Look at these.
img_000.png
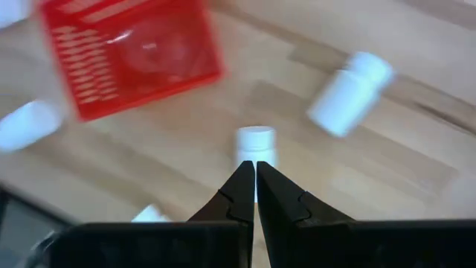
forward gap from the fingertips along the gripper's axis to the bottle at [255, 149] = 11 cm
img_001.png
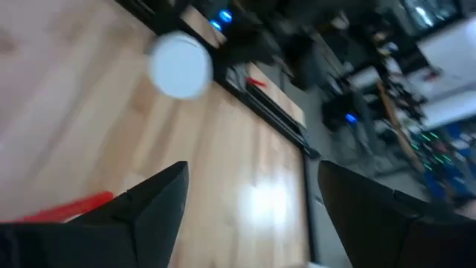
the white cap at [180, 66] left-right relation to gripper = left
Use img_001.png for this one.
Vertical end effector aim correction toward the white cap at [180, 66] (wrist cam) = up
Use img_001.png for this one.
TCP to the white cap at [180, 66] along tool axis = 6 cm
